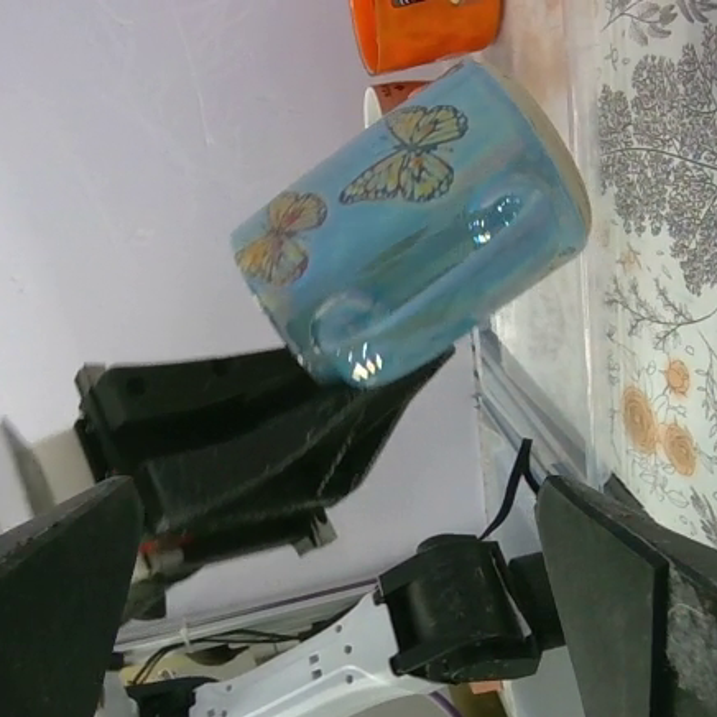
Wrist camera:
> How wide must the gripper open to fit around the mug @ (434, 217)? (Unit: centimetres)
7.5 cm
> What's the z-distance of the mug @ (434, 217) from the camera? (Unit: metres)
0.216 m
